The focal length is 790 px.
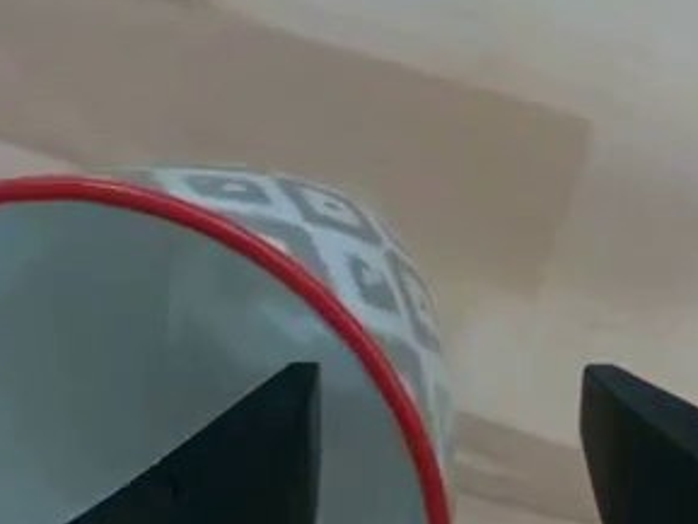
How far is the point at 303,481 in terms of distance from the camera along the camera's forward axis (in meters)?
0.087

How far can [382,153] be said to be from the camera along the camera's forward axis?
184mm

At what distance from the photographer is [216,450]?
0.251ft

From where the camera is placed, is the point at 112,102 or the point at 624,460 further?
the point at 112,102

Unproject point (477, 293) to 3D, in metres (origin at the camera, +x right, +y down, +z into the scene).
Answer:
(0.031, 0.007, 0.186)

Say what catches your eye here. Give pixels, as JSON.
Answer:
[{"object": "white-grey patterned mug", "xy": [64, 411]}]

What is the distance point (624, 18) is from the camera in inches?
6.65

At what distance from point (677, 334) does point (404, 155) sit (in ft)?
0.251

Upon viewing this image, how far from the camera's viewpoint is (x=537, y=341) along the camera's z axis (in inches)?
7.29

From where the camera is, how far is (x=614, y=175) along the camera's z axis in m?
0.175

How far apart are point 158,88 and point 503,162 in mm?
84

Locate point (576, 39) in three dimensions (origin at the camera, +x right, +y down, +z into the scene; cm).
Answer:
(5.1, -4.9, 17.2)

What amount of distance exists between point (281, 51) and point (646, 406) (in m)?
0.126

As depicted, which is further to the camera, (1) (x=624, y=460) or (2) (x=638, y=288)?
(2) (x=638, y=288)

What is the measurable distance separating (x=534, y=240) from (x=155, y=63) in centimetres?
9.9

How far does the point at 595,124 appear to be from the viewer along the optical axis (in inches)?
6.85

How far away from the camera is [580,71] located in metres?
0.173
